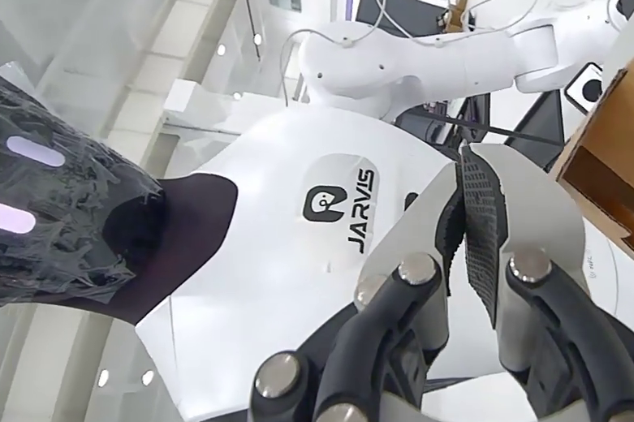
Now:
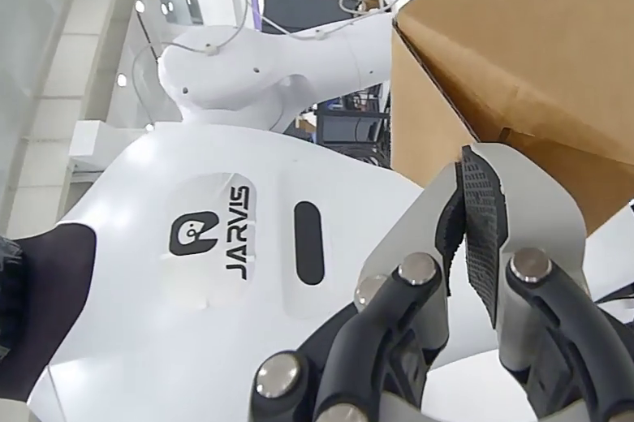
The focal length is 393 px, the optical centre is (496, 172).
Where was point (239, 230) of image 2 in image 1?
[363, 208]
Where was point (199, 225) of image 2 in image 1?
[330, 197]
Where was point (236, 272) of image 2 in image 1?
[356, 245]
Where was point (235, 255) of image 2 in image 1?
[357, 229]
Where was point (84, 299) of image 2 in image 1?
[218, 244]
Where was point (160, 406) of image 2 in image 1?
[267, 354]
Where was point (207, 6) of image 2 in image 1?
out of view
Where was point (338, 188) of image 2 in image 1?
hidden
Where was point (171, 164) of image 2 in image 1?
[310, 138]
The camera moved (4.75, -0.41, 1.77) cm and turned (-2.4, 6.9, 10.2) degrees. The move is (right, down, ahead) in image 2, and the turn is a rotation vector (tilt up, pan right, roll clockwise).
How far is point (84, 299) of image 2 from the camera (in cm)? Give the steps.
In image 1: (218, 244)
Lens distortion: too large to triangulate
Estimated depth ≈ 26.1 cm
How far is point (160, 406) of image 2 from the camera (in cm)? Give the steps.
In image 1: (267, 354)
Lens distortion: too large to triangulate
Estimated depth ≈ 23.9 cm
